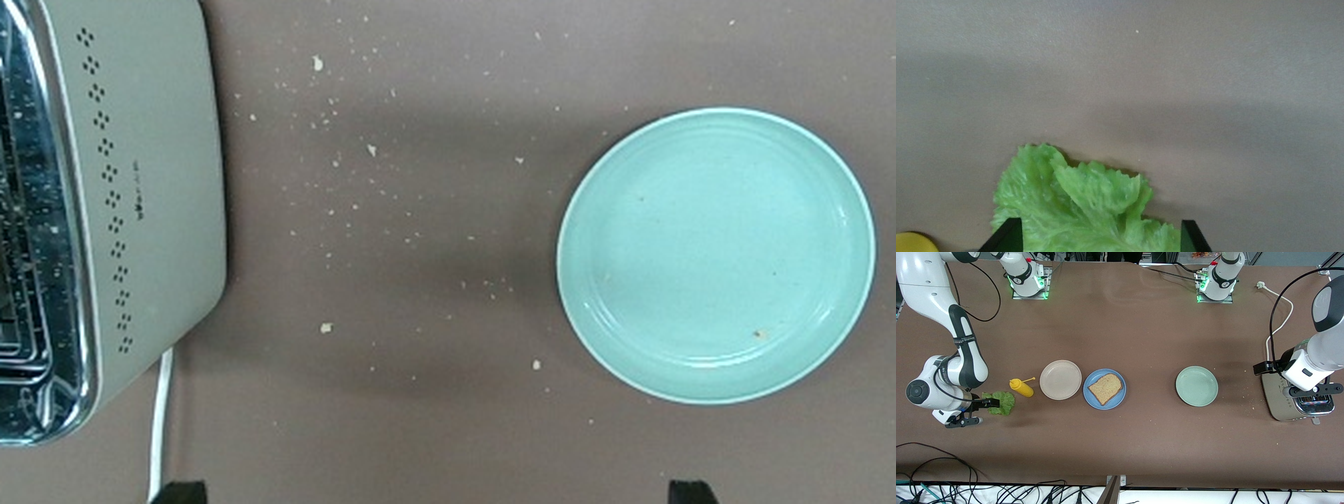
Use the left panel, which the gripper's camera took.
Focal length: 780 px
Q1. From where this photo was taken, how far away is the mint-green plate near x=718, y=253?
A1. 20.0 inches.

Q2. Should the end effector go left or right so it's aligned with the mint-green plate near x=718, y=253?
A2. Right.

